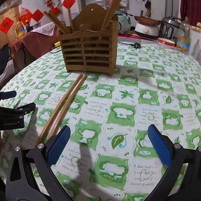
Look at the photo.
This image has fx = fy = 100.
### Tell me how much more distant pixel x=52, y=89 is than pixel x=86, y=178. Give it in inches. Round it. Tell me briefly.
5 in behind.

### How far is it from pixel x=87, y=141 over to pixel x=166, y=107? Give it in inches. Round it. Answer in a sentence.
I'd say 6 in.

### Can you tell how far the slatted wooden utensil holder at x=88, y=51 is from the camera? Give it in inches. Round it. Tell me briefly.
Maybe 8 in.

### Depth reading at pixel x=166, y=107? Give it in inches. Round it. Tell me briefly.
6 in.

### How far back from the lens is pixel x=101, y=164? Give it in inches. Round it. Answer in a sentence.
The camera is 4 in from pixel x=101, y=164.

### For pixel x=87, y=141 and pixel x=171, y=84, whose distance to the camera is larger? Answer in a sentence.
Pixel x=171, y=84 is deeper.

